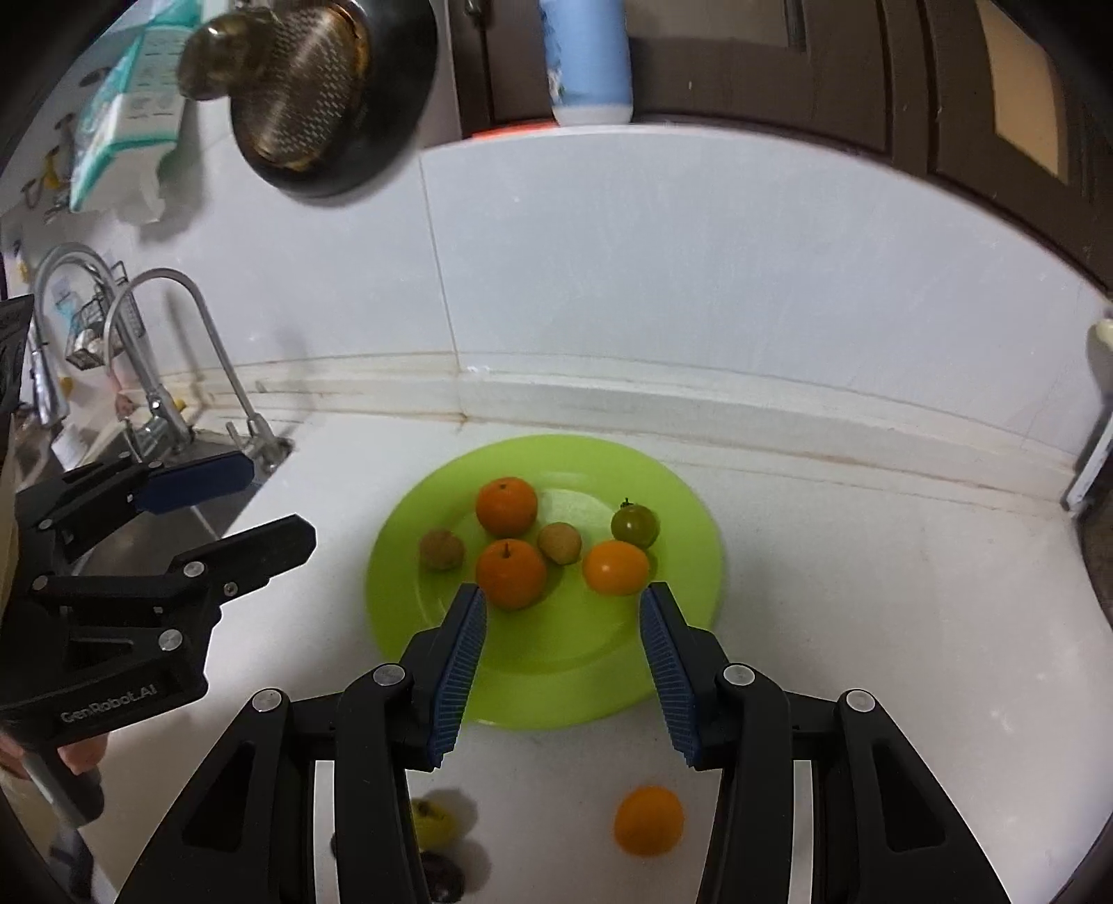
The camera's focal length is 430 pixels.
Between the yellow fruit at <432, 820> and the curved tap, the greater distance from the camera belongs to the curved tap.
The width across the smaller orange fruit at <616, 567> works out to 3.9 centimetres.
